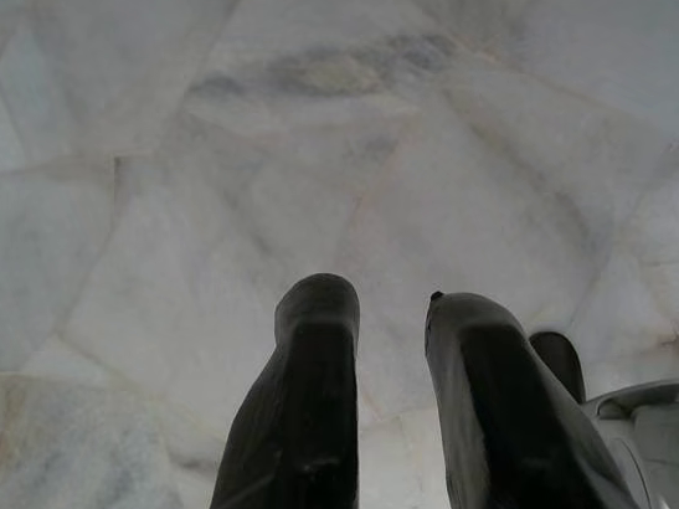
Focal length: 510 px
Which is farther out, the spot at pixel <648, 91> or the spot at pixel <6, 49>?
The spot at pixel <6, 49>.
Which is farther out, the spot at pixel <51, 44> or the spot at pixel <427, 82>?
The spot at pixel <51, 44>.
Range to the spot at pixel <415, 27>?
70.8 centimetres.
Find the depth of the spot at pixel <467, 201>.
67.6 centimetres.
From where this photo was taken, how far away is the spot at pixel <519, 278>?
65.7 centimetres.
